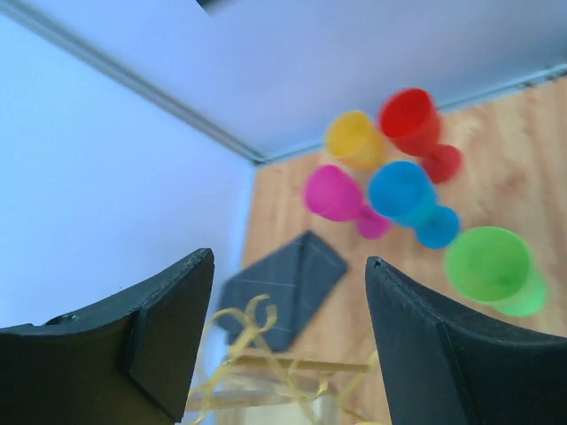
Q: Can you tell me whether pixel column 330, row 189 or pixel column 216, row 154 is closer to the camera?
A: pixel column 330, row 189
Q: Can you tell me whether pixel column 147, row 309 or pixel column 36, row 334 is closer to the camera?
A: pixel column 36, row 334
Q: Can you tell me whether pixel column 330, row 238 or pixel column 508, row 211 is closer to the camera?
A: pixel column 508, row 211
